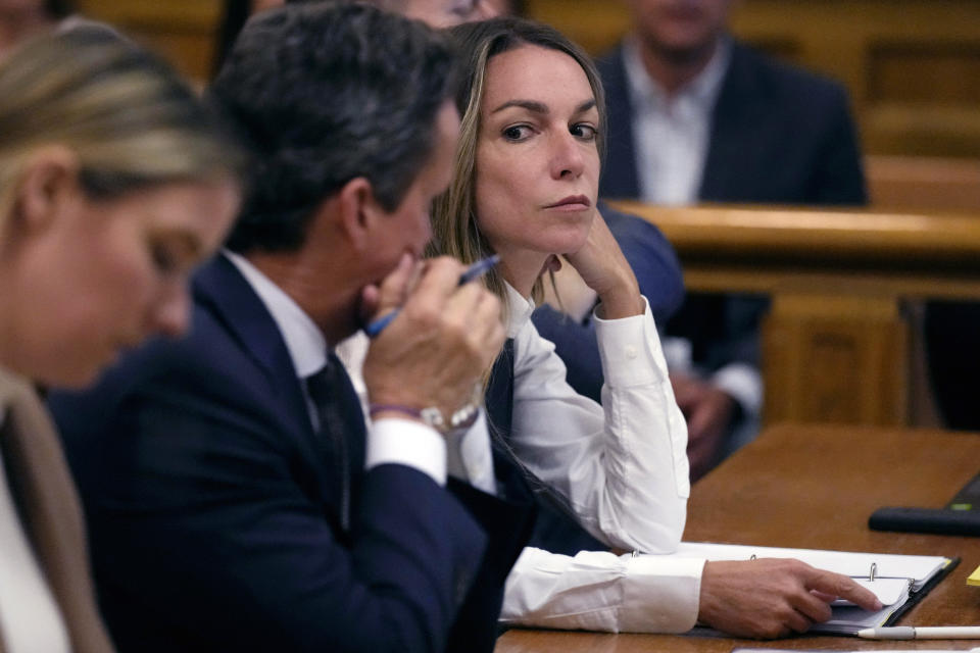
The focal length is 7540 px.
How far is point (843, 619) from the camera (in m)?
5.622
